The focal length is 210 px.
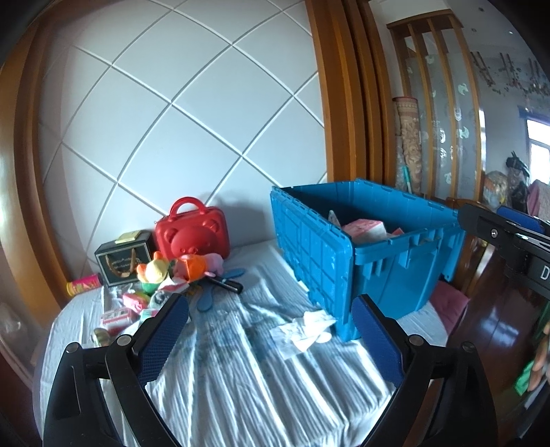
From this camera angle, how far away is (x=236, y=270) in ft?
2.72

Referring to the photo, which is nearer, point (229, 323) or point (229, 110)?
point (229, 323)

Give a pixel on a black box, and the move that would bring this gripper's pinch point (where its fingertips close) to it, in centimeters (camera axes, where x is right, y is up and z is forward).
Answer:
[124, 263], offset (-62.3, -8.7, 60.8)

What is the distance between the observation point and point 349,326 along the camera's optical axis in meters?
0.43

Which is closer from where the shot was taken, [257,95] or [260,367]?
[260,367]

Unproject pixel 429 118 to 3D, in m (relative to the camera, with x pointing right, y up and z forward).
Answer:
(1.167, 0.856, 1.058)

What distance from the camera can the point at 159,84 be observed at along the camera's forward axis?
25.94 inches

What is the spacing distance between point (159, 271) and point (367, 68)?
138.9 cm

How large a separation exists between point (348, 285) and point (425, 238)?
20.7 cm

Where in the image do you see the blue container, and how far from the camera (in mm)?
[378, 261], 334 mm

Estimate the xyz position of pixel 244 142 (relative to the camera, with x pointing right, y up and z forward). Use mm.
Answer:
(-120, 424, 905)

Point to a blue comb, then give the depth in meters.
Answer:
(206, 303), 0.650 meters

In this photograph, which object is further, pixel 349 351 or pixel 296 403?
pixel 349 351

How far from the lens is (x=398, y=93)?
1.14 metres

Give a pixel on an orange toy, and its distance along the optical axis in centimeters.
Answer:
(194, 266), 67.4 centimeters

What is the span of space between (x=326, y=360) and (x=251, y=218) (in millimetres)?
758

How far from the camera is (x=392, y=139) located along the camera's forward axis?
3.392ft

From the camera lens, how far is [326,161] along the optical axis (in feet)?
3.36

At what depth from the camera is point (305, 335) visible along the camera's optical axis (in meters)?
0.49

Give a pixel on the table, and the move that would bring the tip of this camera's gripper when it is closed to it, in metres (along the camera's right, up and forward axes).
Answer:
(241,371), offset (-0.069, -0.282, 0.284)

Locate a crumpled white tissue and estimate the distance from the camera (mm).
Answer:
(303, 330), 508 mm

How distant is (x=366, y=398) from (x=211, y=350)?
1.280ft

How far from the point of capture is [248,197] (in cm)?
100.2
